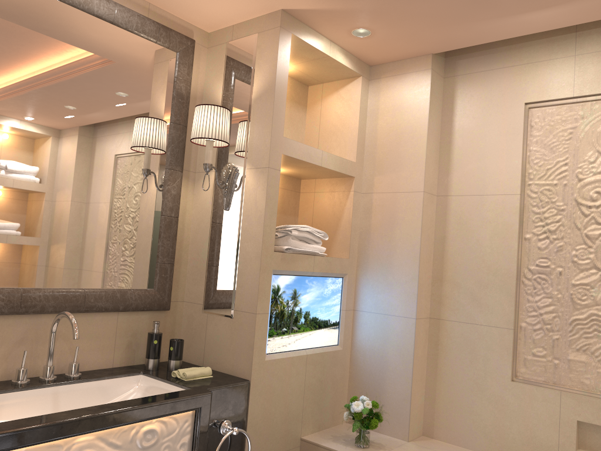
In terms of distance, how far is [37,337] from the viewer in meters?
2.01

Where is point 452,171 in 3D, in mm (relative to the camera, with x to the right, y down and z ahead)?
(791, -283, 2713)

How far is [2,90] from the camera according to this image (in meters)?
1.88

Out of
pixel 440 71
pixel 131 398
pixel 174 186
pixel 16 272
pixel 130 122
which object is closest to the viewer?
pixel 16 272

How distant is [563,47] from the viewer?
2.43 meters

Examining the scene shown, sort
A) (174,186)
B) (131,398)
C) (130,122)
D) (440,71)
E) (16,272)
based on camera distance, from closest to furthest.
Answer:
(16,272)
(131,398)
(130,122)
(174,186)
(440,71)

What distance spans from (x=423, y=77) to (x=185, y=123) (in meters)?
1.24

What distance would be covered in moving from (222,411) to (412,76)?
6.22 feet

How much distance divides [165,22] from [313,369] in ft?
5.92

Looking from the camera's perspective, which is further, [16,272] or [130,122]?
[130,122]

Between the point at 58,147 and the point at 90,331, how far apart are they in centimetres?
76

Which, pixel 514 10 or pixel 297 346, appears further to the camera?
pixel 297 346

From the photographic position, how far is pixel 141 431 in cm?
178

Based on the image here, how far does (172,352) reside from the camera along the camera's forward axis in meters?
2.27

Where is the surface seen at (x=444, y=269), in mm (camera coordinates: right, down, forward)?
(741, 226, 2688)

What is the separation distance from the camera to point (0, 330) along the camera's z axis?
1.91 metres

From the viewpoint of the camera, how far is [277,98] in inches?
91.6

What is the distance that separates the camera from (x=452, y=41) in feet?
8.30

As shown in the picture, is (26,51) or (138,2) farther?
(138,2)

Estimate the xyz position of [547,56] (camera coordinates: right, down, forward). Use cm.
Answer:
(117, -80, 247)

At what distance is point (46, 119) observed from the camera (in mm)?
2007

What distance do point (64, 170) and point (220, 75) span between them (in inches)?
35.3

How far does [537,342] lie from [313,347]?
41.2 inches
